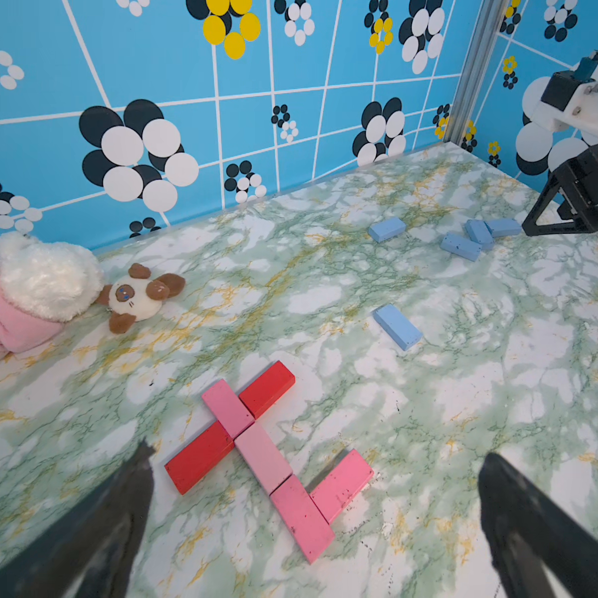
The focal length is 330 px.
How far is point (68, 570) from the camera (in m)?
0.066
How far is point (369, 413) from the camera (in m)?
0.381
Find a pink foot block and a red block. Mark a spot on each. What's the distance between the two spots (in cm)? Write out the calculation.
Pink foot block: at (222, 401), depth ≈ 37.0 cm
Red block: at (275, 380), depth ≈ 38.8 cm
Offset in the image plane ≈ 6.0 cm
Depth offset = 38.8 - 37.0 = 1.8 cm
Distance = sqrt(offset in the image plane^2 + depth offset^2) = sqrt(6.0^2 + 1.8^2) = 6.3 cm
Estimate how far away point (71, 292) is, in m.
0.370
